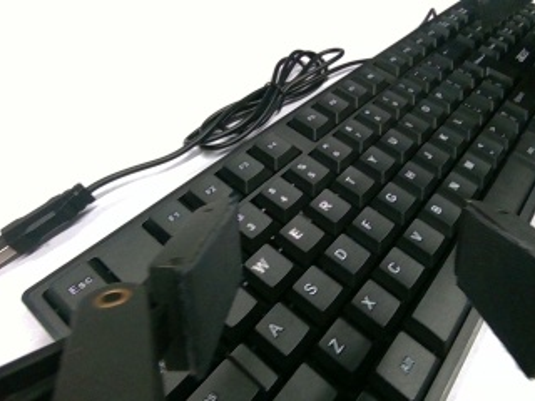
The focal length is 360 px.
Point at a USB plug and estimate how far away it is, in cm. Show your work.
Position in the image: (29, 231)
Edge pixels: (25, 216), (42, 243)
Size in the image = √((42 - 25)² + (243 - 216)²) = 32 px
Actual size ≈ 1.3 cm
Distance from the camera = focal length × actual size / size in the image = 360 × 1.3 / 32 = 14.6 cm
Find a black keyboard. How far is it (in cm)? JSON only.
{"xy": [437, 129], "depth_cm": 19.6}
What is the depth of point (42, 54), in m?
0.237
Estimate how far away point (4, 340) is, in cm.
12.6
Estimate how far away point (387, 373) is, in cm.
11.6
